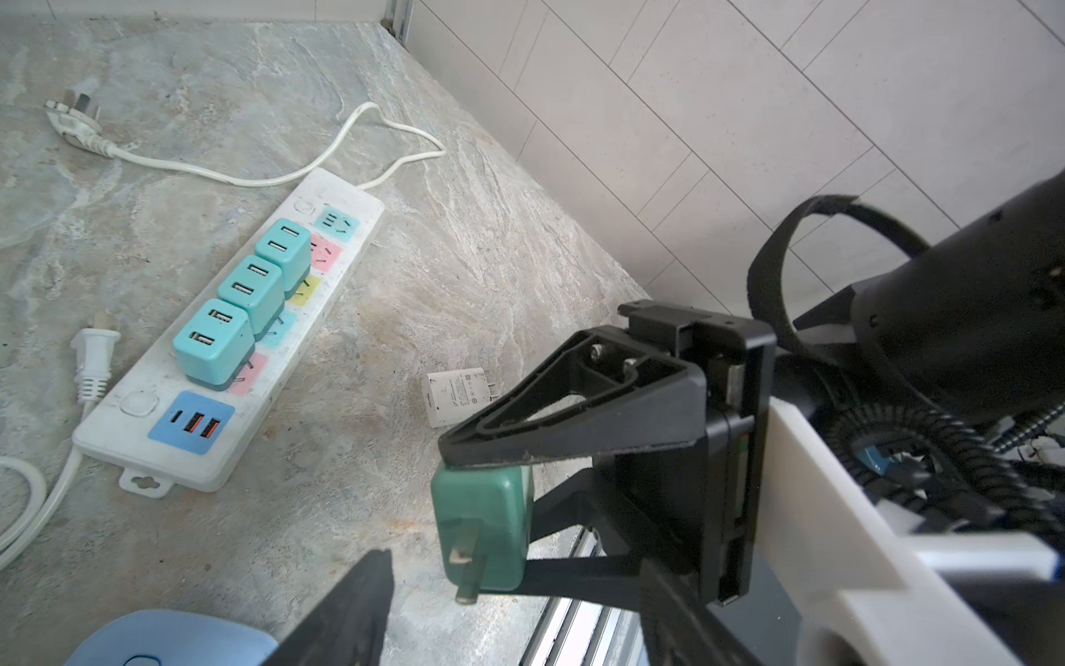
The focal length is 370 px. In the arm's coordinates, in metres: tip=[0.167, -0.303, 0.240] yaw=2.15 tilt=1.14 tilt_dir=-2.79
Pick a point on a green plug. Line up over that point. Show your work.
Green plug: at (483, 518)
Spot straight below the gripper: (469, 575)
Gap right in the image ≈ 0.001 m
Gap up in the image ≈ 0.015 m
Image right, in the arm's axes = (cos(yaw), sin(yaw)) = (cos(2.15), sin(2.15)) = (-0.547, 0.837)
Image up, in the arm's axes = (-sin(yaw), cos(yaw)) = (-0.837, -0.547)
Move = gap right × image right + gap up × image up = 0.001 × (-0.547, 0.837) + 0.015 × (-0.837, -0.547) = (-0.013, -0.007) m
Goal = tip + move = (0.167, -0.303) + (-0.013, -0.007) = (0.154, -0.310) m
Distance to move = √((-0.013)² + (-0.007)²) = 0.015 m
Lined up before the move (within 0.02 m)? 0.015 < 0.02, so yes
